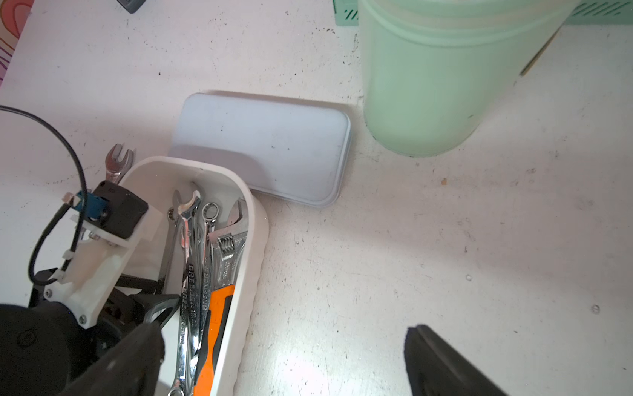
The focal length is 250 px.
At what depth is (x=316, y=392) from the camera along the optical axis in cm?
23.5

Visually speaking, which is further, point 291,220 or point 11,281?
point 11,281

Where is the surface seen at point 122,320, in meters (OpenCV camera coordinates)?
(-0.147, 0.087, 0.178)

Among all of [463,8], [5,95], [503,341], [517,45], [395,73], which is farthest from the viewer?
[5,95]

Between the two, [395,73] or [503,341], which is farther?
[503,341]

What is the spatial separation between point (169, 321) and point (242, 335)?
0.355 ft

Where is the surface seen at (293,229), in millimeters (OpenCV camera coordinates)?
(-26, 31, 267)

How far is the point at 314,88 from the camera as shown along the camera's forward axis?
29.3cm

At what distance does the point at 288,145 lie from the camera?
0.26m

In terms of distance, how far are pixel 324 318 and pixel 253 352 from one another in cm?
8.1

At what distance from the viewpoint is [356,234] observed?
0.25 metres

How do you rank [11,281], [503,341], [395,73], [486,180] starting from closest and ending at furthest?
[395,73], [503,341], [486,180], [11,281]

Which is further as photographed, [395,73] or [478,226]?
[478,226]

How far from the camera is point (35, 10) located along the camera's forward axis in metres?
0.46

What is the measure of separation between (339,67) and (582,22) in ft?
0.70

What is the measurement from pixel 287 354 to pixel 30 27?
753mm

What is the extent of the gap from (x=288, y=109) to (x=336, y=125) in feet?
0.18

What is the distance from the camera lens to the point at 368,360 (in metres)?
0.23

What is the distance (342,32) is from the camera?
299 mm

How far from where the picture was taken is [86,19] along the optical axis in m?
0.42

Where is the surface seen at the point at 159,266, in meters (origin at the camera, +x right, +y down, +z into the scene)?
(-0.191, 0.077, 0.289)

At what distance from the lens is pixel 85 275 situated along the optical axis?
0.542ft

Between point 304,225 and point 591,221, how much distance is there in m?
0.23
